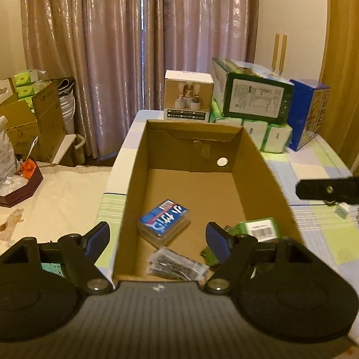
### Distance from the open brown cardboard box at <189, 177> to the spot at <303, 38> (mm)? No need to be exact.
Around 906 mm, point to point.

### Could you estimate how far the open brown cardboard box at <189, 177> is from the camera (mm)? No need to be exact.
The open brown cardboard box at <189, 177> sits about 483 mm away.

### Please tell me the depth of the spot at <125, 39> as seen from the camera. Report lengths in mm. No need to be exact.
1183 mm or so.

### how far the spot at <198, 215> from the spot at <288, 231>
Report lengths in mm. No need to be exact.
About 192 mm, straight-line.

### Work out which of the spot at <288, 231> and the spot at <198, 215> is closer to the camera.
The spot at <288, 231> is nearer.

### How far does the spot at <84, 261> lie from the point of view of this shot (mm)? No need to be exact.
Its depth is about 71 mm.

### How far is the spot at <303, 38> from me, looking through this camera (mm)? No need to be exact.
That's 680 mm.

